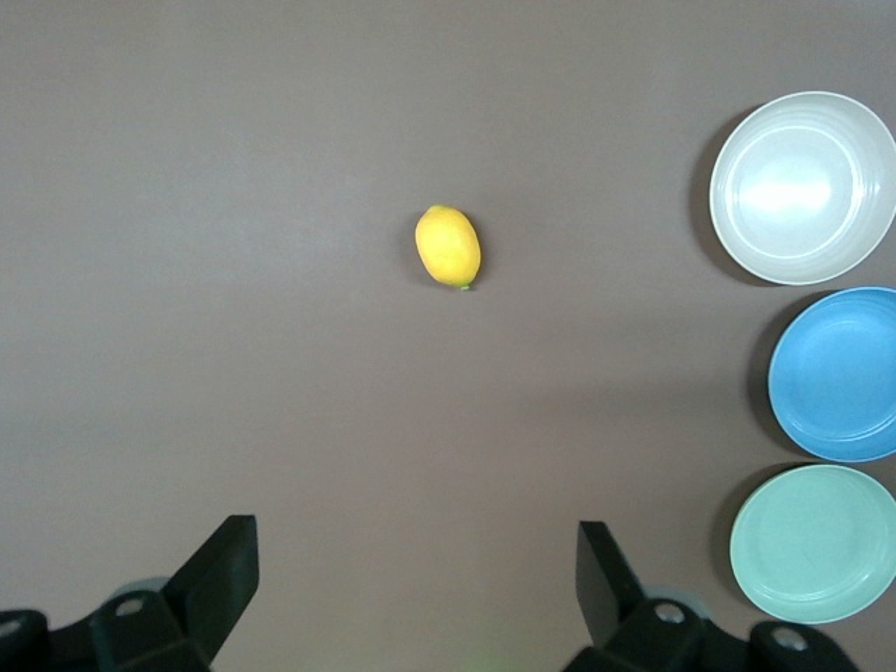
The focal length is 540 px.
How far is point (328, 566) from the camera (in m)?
0.67
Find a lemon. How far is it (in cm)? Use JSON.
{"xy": [450, 251], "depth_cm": 54.7}
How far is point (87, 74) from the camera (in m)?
0.59
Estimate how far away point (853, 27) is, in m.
0.56
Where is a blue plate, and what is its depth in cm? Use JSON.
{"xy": [832, 374], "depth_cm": 61.0}
